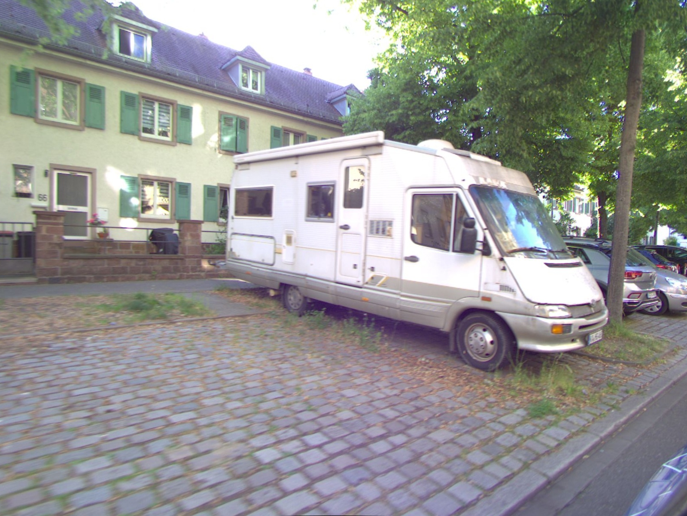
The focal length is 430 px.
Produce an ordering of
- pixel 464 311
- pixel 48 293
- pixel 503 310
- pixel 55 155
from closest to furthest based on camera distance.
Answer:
pixel 503 310
pixel 464 311
pixel 48 293
pixel 55 155

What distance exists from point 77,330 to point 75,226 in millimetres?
9596

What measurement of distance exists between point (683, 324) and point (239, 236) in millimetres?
9154

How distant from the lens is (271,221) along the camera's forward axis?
7.87m

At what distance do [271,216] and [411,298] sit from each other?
11.2 ft

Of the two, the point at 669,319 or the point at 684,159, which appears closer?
the point at 669,319

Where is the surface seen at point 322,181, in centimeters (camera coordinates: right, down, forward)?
(-33, -117, 677)

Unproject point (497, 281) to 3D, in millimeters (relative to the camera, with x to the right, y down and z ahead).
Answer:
(1736, 256, 4844)

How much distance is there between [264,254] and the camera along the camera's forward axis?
26.4 feet

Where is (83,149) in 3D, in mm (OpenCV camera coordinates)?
(-8338, -3353, 13478)

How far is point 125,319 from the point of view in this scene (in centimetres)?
622

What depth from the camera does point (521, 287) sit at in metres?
4.68

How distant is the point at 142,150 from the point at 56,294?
8.28m

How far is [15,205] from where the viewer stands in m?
12.4

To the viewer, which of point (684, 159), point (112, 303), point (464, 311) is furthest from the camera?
point (684, 159)

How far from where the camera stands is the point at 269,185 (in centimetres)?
782

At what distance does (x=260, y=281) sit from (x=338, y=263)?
2291 millimetres

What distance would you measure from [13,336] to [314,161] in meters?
4.69

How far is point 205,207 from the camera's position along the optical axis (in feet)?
53.2

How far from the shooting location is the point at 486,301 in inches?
193

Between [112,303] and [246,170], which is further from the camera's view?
[246,170]

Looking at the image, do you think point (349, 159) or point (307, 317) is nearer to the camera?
point (349, 159)

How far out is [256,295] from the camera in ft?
28.9
